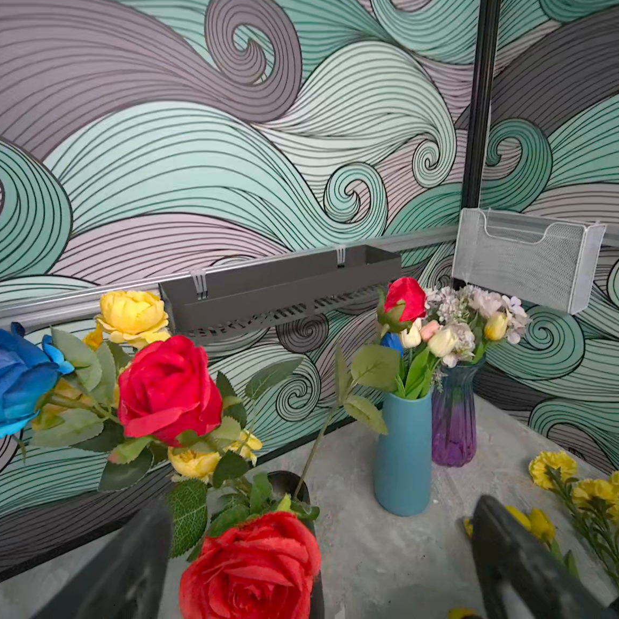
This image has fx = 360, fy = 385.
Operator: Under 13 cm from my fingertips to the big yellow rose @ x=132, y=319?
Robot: No.
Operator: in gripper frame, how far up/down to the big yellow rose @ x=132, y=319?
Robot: Down 5.6 cm.
